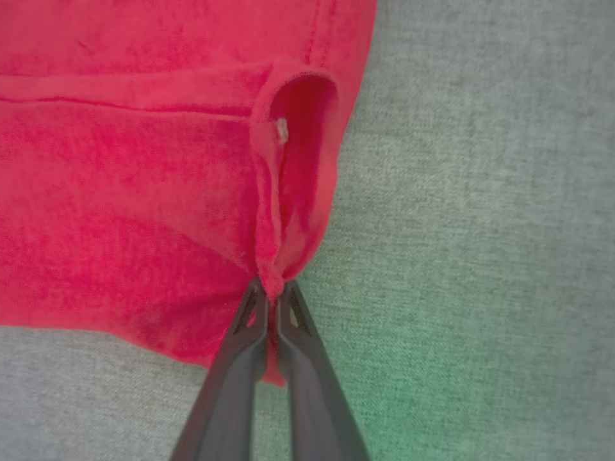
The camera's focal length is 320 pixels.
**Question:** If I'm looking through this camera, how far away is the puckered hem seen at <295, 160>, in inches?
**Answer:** Approximately 3.7 inches

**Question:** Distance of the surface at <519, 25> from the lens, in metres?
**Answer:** Approximately 0.105 metres

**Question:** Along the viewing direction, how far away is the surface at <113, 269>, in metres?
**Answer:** Approximately 0.094 metres

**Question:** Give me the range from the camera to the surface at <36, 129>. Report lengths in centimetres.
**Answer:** Approximately 8.8 centimetres

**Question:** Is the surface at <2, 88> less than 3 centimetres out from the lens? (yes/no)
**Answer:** No

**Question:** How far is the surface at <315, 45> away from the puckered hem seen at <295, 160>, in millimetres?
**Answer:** Approximately 34 millimetres

